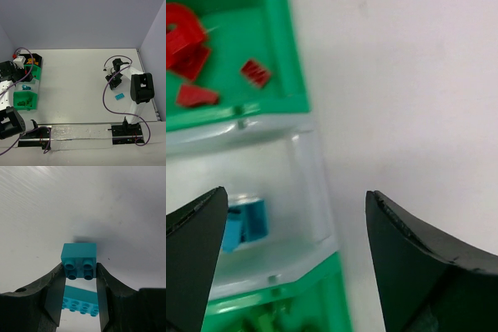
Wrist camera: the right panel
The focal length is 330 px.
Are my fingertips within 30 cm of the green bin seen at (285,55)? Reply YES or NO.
YES
